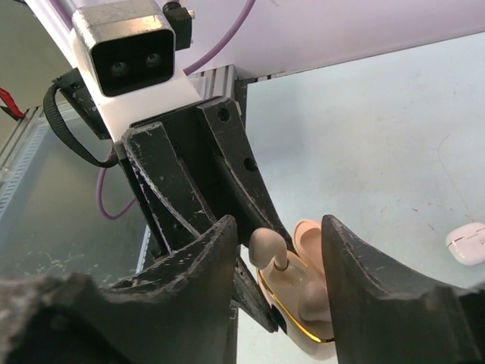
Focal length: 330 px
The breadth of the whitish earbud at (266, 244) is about 0.02 metres.
